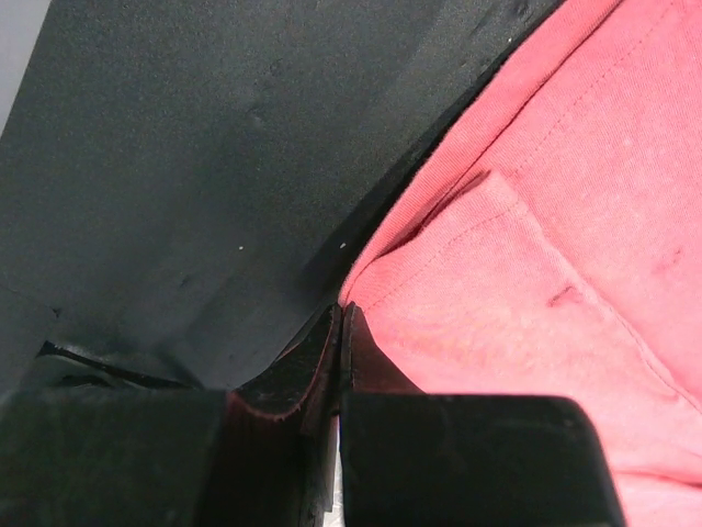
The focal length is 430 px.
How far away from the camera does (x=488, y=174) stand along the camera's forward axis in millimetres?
146

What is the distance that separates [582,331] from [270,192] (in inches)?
5.72

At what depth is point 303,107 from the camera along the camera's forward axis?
0.131 m

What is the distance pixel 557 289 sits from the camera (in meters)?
0.174

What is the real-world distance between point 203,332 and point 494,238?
116mm

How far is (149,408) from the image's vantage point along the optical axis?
33 millimetres

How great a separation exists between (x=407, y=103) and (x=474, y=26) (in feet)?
0.094

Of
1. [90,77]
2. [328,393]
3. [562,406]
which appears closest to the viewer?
[562,406]

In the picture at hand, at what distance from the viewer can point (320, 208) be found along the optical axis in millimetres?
149

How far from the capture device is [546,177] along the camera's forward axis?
0.497ft

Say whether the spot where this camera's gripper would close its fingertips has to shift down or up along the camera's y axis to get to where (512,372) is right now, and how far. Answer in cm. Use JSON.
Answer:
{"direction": "down", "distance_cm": 3.1}

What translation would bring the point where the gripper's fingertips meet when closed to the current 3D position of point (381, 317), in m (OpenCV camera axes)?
(0.014, 0.003, 0.018)

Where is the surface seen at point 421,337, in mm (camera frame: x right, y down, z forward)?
(25, 31, 176)

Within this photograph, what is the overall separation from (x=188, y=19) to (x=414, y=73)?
6.5 centimetres

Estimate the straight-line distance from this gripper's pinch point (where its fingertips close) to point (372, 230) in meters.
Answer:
0.032

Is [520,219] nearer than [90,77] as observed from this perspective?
No

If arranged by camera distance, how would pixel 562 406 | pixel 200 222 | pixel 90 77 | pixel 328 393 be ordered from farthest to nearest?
1. pixel 200 222
2. pixel 90 77
3. pixel 328 393
4. pixel 562 406

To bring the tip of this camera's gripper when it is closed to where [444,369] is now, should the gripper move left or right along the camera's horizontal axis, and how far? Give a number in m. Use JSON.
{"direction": "right", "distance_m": 0.042}

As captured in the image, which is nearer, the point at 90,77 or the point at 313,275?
the point at 90,77

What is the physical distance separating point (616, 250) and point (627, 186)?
0.028m

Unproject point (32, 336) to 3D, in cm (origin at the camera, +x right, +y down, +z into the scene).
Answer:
(-12.1, 2.8, 15.8)

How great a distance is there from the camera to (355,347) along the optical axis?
102 mm

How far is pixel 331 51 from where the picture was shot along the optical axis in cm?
12.4

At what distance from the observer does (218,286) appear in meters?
0.158

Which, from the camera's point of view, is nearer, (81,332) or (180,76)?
(180,76)

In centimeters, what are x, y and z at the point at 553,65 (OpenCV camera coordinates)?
(6.1, -6.2, 13.5)

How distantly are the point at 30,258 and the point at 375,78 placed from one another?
0.128m
